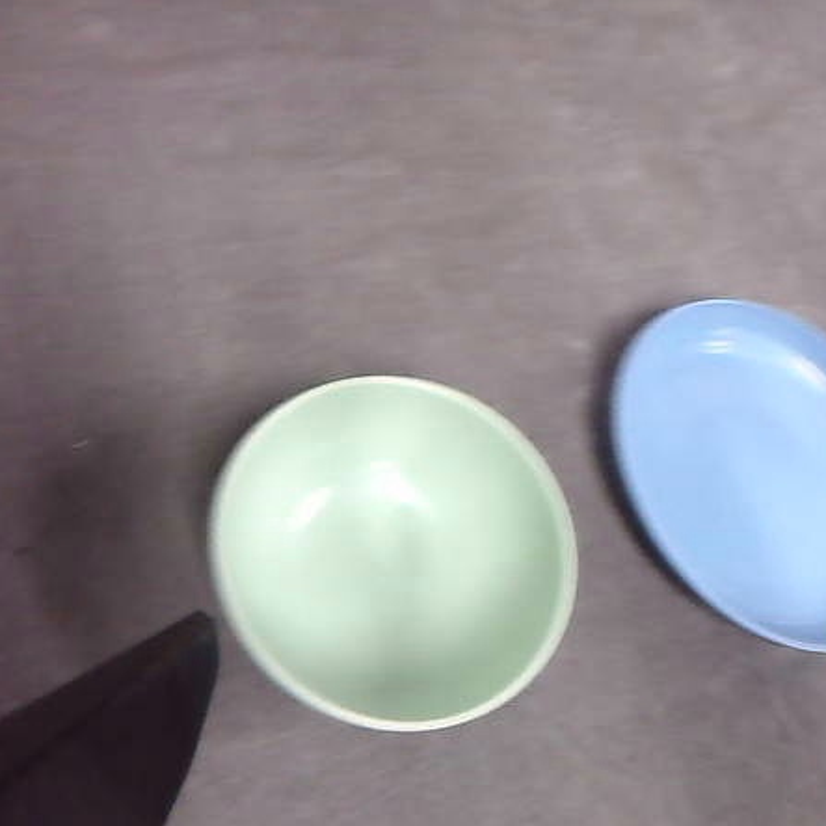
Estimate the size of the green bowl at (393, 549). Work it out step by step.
Actual size ≈ 13.8 cm
Opposite edges: (313, 391), (475, 715)
Apparent size = √((475 - 313)² + (715 - 391)²) = 362 px
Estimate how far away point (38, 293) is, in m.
0.355
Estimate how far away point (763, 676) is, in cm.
41.8
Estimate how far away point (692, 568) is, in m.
0.410
